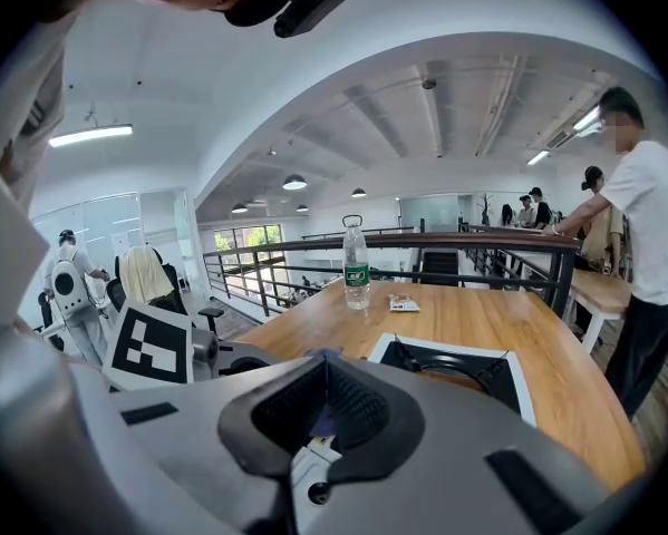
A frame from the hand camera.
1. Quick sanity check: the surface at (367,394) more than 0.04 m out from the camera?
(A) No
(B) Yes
B
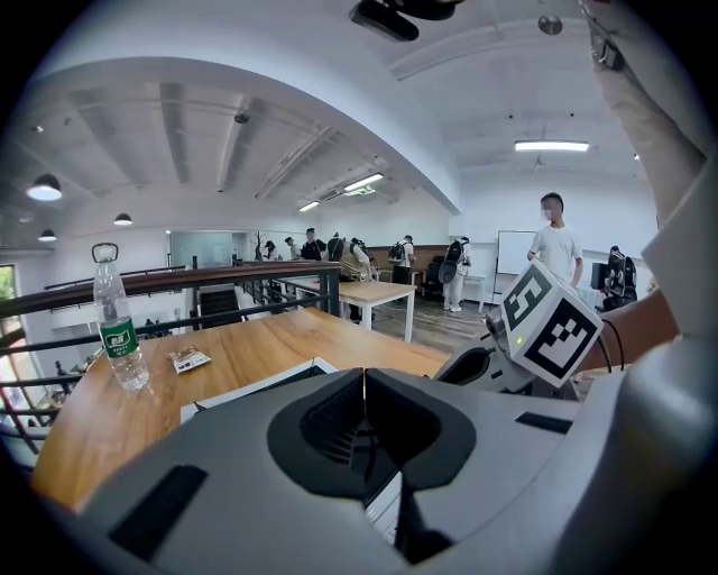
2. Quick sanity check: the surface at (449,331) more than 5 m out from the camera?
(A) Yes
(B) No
B
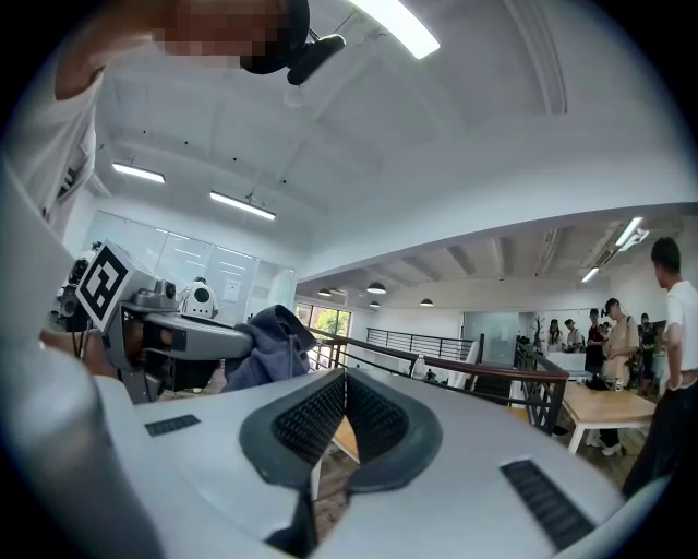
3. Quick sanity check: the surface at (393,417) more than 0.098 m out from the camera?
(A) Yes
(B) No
B
